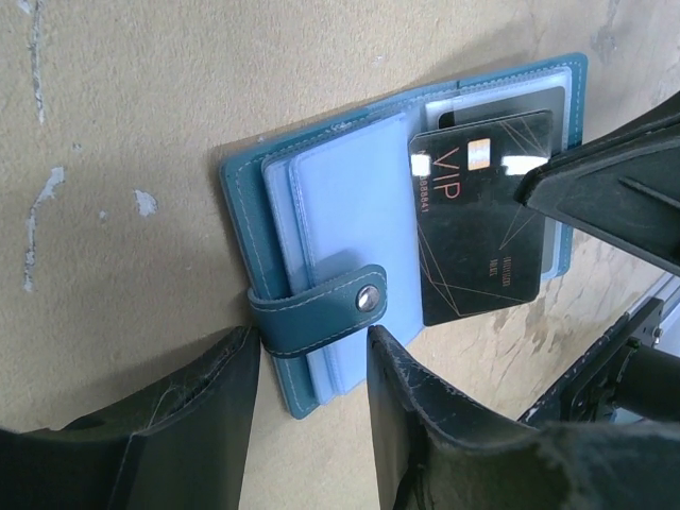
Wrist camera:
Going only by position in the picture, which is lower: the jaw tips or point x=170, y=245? the jaw tips
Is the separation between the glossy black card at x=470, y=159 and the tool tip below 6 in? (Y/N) Y
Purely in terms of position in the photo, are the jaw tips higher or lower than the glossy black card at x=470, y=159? lower
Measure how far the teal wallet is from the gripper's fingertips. ~1.9 in
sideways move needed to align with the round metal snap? right: 0.7 in
